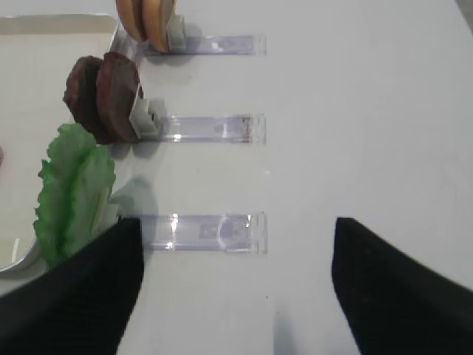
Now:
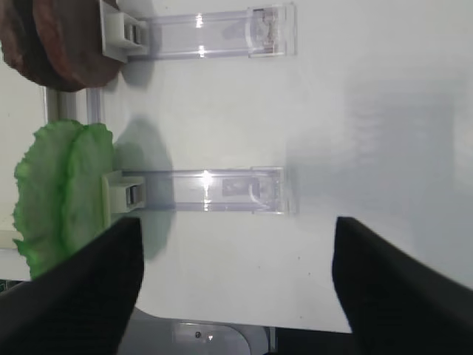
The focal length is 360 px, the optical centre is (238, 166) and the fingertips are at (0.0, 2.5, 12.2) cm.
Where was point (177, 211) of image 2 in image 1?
[155, 251]
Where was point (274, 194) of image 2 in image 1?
[246, 236]
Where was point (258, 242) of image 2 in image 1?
[228, 281]
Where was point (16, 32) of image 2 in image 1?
[80, 84]
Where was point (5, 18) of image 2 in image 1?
[77, 75]
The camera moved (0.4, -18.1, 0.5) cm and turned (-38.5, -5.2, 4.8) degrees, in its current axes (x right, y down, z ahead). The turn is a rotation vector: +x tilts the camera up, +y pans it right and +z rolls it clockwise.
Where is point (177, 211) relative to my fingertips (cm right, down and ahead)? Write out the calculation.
Match in image 1: (155, 251)
Lens distortion: small
Corrected for the turn = (155, 251) rotated by (38.5, 5.2, -4.8) degrees = (182, 3)
Parallax in y = 3 - 211 = -208 px
Pixels from centre = 3 - 166 = -163 px
Depth = (focal length * move down - pixels from centre * move ahead) / parallax = (360 * (-18.1) - (-163) * 0.5) / (-208) = (-6516 - (-81.5)) / (-208) = -6434.5 / (-208) = 30.9 cm
Right of the camera = (x - centre x) * depth / focal length = (177 - 238) * 30.9 / 360 = -5.2 cm
Down from the camera = (y - centre y) * depth / focal length = (211 - 166) * 30.9 / 360 = 3.9 cm
From the fingertips = (right, down, depth) - fingertips = (-5.2, 3.9, 30.9) - (0.0, 2.5, 12.2) = (-5.2, 1.4, 18.7) cm
Would closing now pinch that exact spot? no
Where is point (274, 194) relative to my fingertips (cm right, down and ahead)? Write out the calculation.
Match in image 1: (246, 236)
Lens distortion: small
Corrected for the turn = (246, 236) rotated by (38.5, 5.2, -4.8) degrees = (278, -24)
Parallax in y = -24 - 194 = -218 px
Pixels from centre = -24 - 166 = -190 px
Depth = (focal length * move down - pixels from centre * move ahead) / parallax = (360 * (-18.1) - (-190) * 0.5) / (-218) = (-6516 - (-95)) / (-218) = -6421 / (-218) = 29.5 cm
Right of the camera = (x - centre x) * depth / focal length = (274 - 238) * 29.5 / 360 = 3.0 cm
Down from the camera = (y - centre y) * depth / focal length = (194 - 166) * 29.5 / 360 = 2.3 cm
From the fingertips = (right, down, depth) - fingertips = (3.0, 2.3, 29.5) - (0.0, 2.5, 12.2) = (3.0, -0.2, 17.3) cm
Would closing now pinch that exact spot? no
